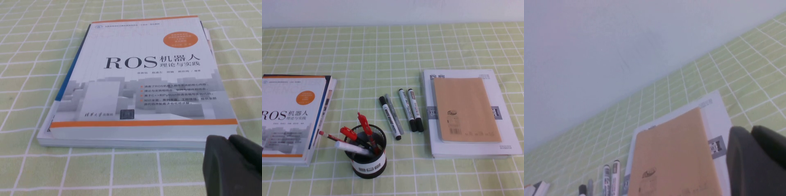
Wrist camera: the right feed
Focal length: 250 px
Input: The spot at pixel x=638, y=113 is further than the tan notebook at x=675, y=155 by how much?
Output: About 29.2 cm.
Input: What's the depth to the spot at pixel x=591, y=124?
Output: About 83.3 cm.
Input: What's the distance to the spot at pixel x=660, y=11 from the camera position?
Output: About 71.6 cm.
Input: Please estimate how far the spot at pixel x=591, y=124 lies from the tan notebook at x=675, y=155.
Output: About 49.4 cm.
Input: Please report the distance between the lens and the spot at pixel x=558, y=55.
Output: About 78.4 cm.
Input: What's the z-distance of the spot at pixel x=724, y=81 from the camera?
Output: About 56.9 cm.
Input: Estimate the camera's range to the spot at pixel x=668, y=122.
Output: About 50.0 cm.
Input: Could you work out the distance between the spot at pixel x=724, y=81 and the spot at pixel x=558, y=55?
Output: About 51.7 cm.
